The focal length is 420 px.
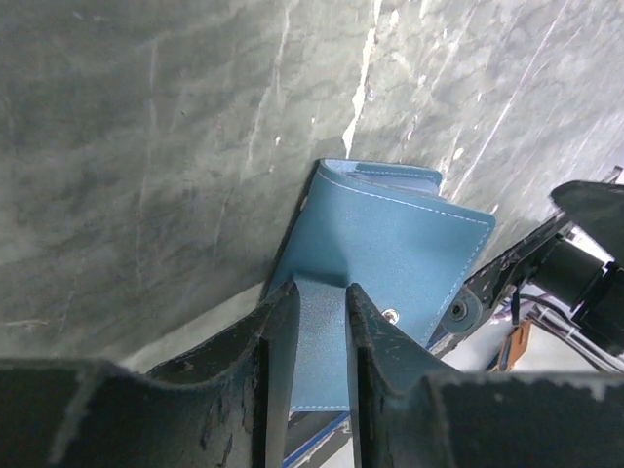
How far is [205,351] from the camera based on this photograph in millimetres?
86

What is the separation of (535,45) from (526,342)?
0.708m

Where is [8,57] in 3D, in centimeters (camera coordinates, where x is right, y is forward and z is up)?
(-5.1, 7.3, 3.0)

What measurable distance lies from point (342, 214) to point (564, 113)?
0.781 feet

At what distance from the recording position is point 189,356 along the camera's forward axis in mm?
83

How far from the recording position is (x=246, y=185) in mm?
124

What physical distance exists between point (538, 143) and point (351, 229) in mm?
211

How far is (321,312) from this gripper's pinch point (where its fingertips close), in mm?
16

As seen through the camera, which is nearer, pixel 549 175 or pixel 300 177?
pixel 300 177

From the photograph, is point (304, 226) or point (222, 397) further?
point (304, 226)

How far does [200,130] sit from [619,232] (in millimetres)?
176

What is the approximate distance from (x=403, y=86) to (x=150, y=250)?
10.0 cm

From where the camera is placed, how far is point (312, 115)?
0.126 meters

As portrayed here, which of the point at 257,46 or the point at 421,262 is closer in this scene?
the point at 257,46

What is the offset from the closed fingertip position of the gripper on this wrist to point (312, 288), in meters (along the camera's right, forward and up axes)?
(-0.003, 0.004, -0.001)

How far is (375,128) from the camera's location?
0.150 m

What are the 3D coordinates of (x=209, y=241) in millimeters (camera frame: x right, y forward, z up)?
(-30, 126, -2)

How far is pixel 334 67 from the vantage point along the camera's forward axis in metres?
0.122

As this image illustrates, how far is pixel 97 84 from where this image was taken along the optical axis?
0.084 meters

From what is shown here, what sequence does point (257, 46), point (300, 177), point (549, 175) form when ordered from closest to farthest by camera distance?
1. point (257, 46)
2. point (300, 177)
3. point (549, 175)

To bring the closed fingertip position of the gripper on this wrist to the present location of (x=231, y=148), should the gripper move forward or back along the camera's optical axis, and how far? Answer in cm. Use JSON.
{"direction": "back", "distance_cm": 3.6}

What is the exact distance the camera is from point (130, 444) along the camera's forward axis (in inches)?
1.57

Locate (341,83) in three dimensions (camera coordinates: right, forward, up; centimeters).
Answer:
(0.9, 12.7, 4.6)

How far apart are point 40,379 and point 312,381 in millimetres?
148

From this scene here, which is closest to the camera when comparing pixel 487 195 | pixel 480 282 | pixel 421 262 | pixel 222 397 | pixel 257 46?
pixel 222 397

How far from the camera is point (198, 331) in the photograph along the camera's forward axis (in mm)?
146

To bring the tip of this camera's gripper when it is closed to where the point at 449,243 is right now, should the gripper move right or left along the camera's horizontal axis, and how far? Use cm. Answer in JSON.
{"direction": "right", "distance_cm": 4.9}
